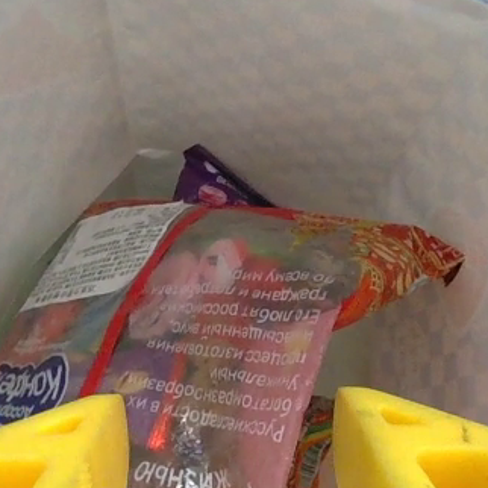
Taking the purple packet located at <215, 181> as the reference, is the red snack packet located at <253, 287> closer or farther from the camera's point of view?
Closer

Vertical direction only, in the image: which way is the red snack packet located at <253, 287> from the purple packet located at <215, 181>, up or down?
Down

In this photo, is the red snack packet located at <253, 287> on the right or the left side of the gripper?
Right

